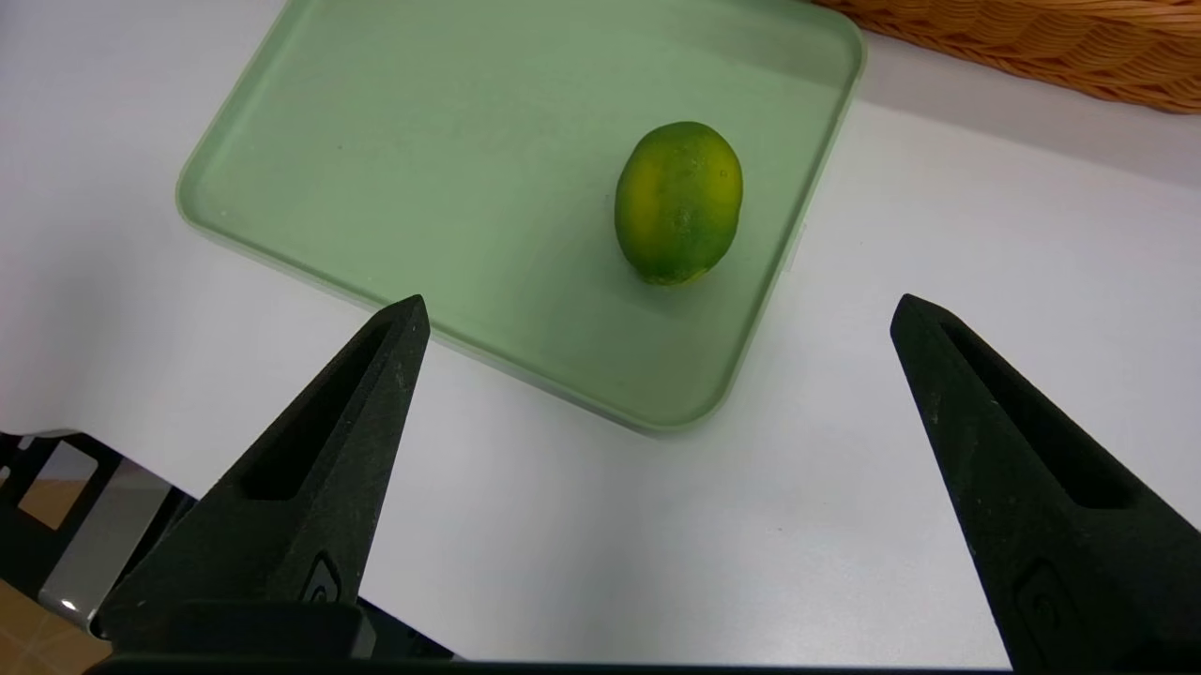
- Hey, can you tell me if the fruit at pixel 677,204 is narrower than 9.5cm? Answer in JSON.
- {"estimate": true}
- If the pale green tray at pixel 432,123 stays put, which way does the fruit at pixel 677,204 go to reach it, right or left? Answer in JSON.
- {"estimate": "left"}
